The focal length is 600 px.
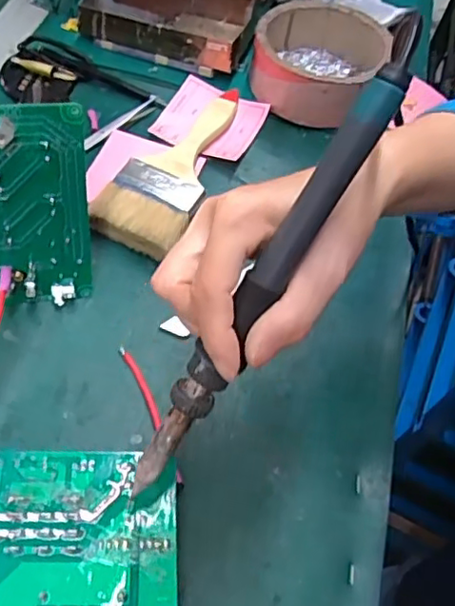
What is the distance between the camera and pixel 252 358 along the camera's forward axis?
0.240 m

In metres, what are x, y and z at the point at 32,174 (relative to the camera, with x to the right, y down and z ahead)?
(-0.117, -0.078, 0.347)

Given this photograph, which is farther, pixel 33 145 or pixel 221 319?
pixel 33 145

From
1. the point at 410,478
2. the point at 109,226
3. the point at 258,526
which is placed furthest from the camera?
the point at 410,478

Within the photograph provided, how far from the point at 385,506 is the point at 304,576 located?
0.065 m

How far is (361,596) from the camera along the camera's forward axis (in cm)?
35.7

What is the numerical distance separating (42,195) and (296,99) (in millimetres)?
270

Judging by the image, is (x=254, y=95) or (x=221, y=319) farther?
(x=254, y=95)

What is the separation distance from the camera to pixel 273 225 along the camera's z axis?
239 millimetres

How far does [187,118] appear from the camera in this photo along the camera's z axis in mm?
529

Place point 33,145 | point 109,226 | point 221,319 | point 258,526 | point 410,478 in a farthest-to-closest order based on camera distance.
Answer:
point 410,478, point 109,226, point 258,526, point 33,145, point 221,319

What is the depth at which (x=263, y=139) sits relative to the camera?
0.544 meters

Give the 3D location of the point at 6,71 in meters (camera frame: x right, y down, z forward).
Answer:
(-0.206, -0.215, 0.527)

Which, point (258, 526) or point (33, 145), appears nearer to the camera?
point (33, 145)

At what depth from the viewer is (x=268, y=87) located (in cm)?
54.2

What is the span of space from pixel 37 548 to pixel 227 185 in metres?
0.326

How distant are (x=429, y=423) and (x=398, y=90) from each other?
1.830ft

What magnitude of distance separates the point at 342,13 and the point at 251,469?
0.437 metres

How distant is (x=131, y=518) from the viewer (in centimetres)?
30.0

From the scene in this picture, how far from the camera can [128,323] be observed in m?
0.423

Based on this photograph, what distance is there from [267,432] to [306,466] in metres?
0.031

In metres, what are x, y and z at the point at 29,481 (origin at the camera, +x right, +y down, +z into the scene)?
(-0.101, 0.090, 0.300)

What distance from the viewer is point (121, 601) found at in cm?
28.4
